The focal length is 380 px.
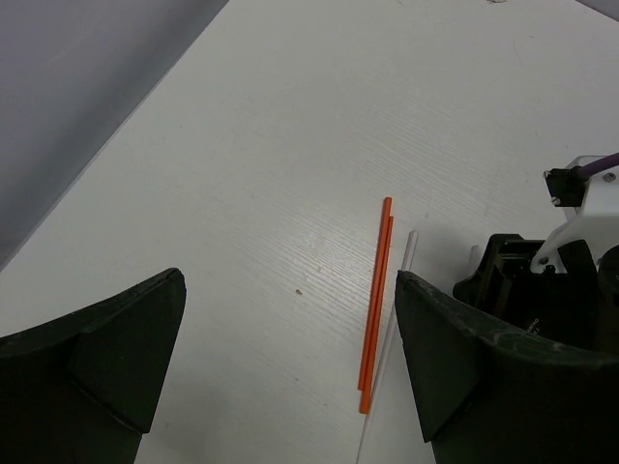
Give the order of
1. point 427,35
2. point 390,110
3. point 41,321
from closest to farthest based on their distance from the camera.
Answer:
point 41,321
point 390,110
point 427,35

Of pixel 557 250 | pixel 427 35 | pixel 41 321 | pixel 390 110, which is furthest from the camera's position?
pixel 427 35

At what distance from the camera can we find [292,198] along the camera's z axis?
388mm

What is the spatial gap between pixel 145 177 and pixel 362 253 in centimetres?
23.4

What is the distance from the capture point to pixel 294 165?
15.64 inches

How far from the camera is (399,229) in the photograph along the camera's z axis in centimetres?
38.4

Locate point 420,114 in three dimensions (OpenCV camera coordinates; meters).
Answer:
(0.130, -0.134, 0.418)

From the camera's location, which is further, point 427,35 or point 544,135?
point 427,35

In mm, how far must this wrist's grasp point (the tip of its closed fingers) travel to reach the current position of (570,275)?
190

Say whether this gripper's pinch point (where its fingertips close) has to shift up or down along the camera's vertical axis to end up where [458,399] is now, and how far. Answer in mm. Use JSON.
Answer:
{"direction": "down", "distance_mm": 21}

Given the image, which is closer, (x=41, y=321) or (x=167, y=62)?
(x=41, y=321)

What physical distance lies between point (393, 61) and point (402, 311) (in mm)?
381

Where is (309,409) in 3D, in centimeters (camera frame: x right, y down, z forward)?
(0.6, 15.6, 34.0)

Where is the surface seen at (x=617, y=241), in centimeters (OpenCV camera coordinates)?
(18.4, 0.3, 21.9)

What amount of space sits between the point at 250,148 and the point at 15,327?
280 millimetres

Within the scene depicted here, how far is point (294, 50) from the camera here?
0.43m

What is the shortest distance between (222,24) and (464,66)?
28.5cm

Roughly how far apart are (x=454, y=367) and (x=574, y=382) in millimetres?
42

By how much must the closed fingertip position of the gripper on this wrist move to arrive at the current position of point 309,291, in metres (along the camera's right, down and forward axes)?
(0.012, 0.037, 0.216)

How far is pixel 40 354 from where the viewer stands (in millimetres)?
70

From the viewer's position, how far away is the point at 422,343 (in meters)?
0.11

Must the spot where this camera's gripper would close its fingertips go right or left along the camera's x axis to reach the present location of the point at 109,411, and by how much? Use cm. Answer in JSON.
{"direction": "left", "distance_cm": 4.2}

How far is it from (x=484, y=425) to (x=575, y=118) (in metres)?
0.48

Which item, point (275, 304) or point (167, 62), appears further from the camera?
point (167, 62)

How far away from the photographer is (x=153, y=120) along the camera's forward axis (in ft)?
1.33

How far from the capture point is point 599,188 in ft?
0.69

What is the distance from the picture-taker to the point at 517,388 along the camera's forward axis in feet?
0.21
